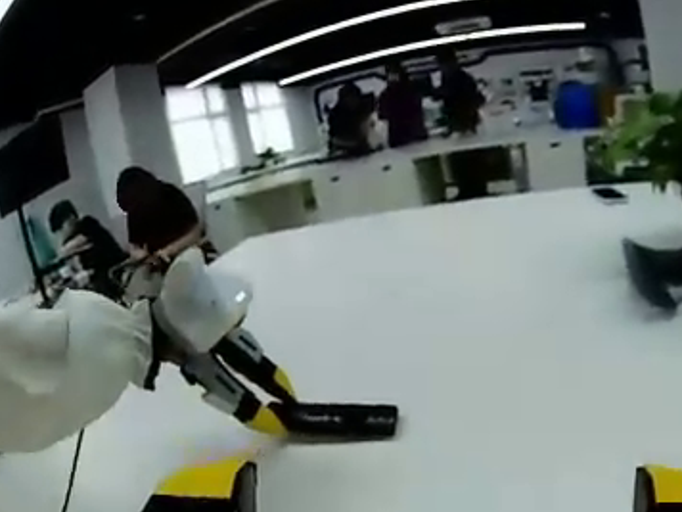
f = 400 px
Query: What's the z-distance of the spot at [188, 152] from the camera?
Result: Approximately 4346 mm.
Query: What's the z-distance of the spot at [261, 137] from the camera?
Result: Approximately 4943 mm.
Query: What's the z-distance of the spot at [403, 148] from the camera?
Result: Approximately 3115 mm.
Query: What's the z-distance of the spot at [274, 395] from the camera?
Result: Approximately 418 mm.
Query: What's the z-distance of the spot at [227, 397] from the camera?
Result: Approximately 354 mm.
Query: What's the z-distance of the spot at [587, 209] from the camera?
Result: Approximately 809 mm.
